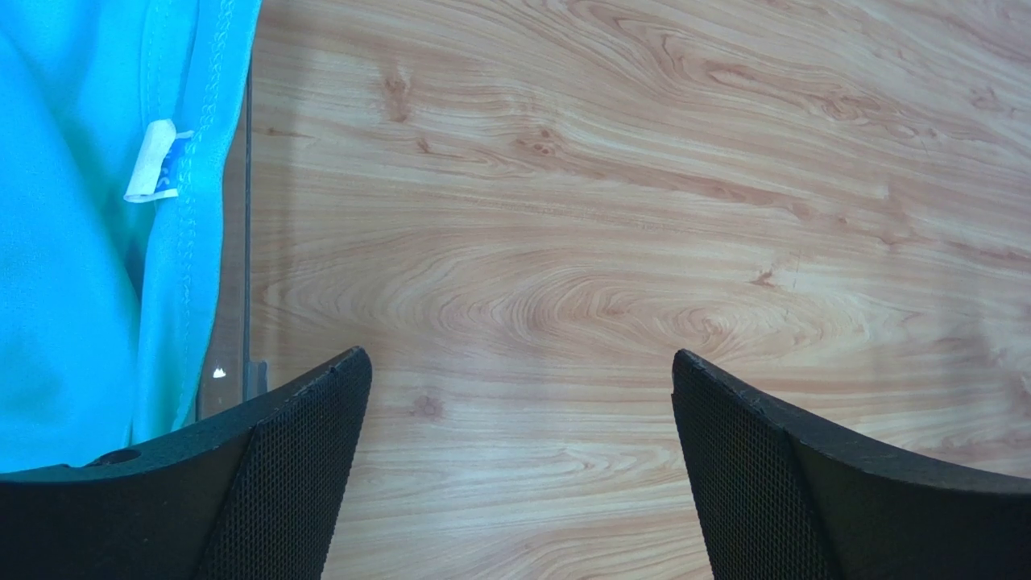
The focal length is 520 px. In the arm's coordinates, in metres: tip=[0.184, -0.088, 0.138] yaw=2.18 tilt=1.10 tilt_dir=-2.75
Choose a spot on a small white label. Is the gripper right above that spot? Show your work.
Small white label: pixel (155, 161)
Going straight down, the gripper lands at: (417, 373)
Offset right in the picture: about -0.122 m
Offset up in the picture: about 0.086 m
Picture right, in the arm's axes = (cos(yaw), sin(yaw)) = (cos(2.18), sin(2.18)) = (-0.572, 0.820)
Picture up, in the arm's axes = (-sin(yaw), cos(yaw)) = (-0.820, -0.572)
Move = offset right * picture right + offset up * picture up = -0.122 * (-0.572, 0.820) + 0.086 * (-0.820, -0.572) = (-0.001, -0.149) m
Goal = tip + move = (0.184, -0.088) + (-0.001, -0.149) = (0.183, -0.237) m
Length of the move = sqrt((-0.001)^2 + (-0.149)^2) = 0.149 m
Lined up (within 0.02 m)? 0.149 >= 0.02, so no
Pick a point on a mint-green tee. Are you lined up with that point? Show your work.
Mint-green tee: pixel (72, 242)
Going straight down, the gripper lands at: (417, 373)
Offset right in the picture: about -0.144 m
Offset up in the picture: about 0.047 m
Picture right, in the arm's axes = (cos(yaw), sin(yaw)) = (cos(2.18), sin(2.18)) = (-0.572, 0.820)
Picture up, in the arm's axes = (-sin(yaw), cos(yaw)) = (-0.820, -0.572)
Move = offset right * picture right + offset up * picture up = -0.144 * (-0.572, 0.820) + 0.047 * (-0.820, -0.572) = (0.044, -0.145) m
Goal = tip + move = (0.184, -0.088) + (0.044, -0.145) = (0.228, -0.233) m
Length of the move = sqrt(0.044^2 + (-0.145)^2) = 0.152 m
Lined up (within 0.02 m)? 0.152 >= 0.02, so no
